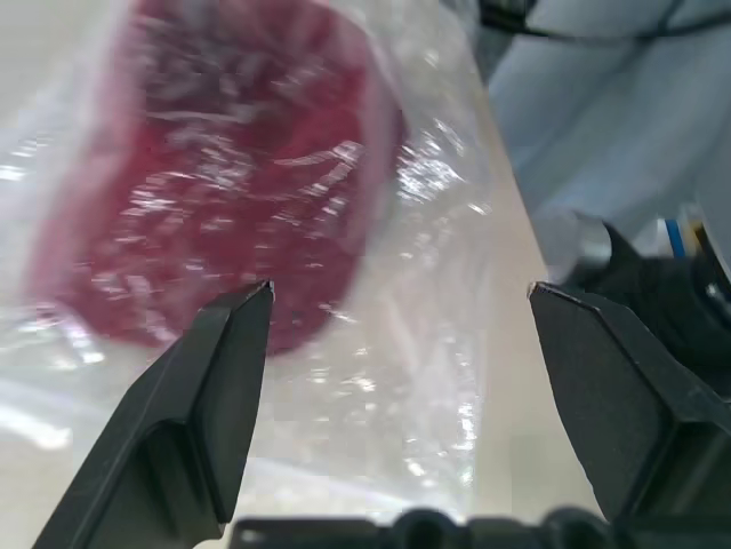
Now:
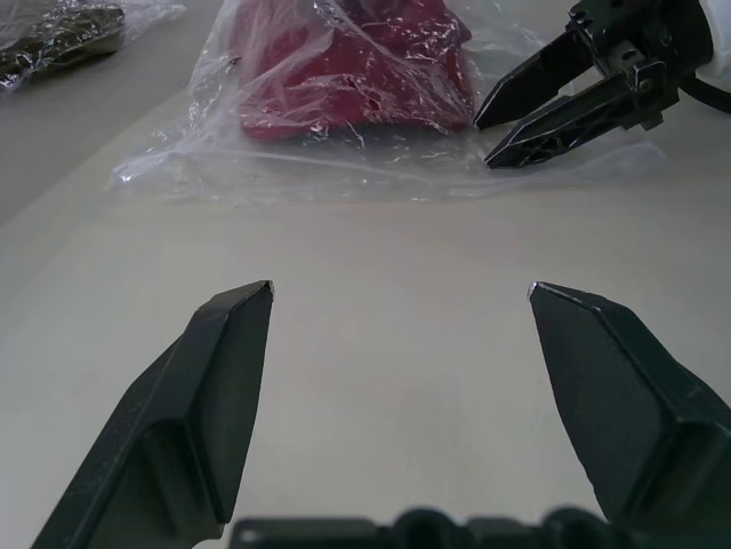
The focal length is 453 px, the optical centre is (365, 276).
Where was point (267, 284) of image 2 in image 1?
on the gripper
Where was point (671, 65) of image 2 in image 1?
moved
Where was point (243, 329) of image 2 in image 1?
on the gripper
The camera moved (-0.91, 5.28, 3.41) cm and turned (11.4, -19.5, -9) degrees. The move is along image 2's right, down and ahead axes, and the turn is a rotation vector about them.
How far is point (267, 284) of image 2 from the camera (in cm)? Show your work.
In image 1: it moves with the camera, so can't triangulate
Depth by eye ≈ 10.0 cm
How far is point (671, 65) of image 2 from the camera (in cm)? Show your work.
In image 1: it moved, so can't triangulate
Depth by eye ≈ 20.0 cm
